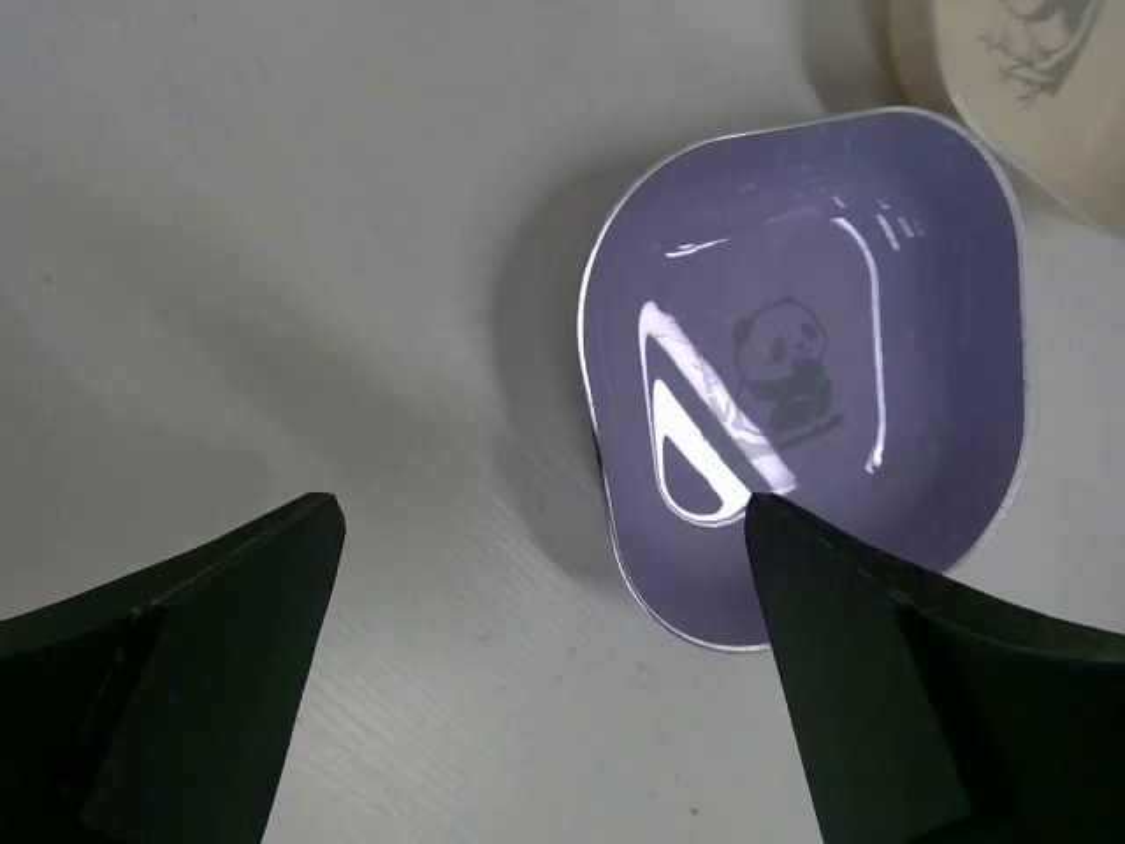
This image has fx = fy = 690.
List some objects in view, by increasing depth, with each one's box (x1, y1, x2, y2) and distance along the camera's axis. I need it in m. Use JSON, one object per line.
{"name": "purple bowl", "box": [578, 109, 1025, 651], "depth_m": 0.224}
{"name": "beige bowl", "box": [891, 0, 1125, 236], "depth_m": 0.234}

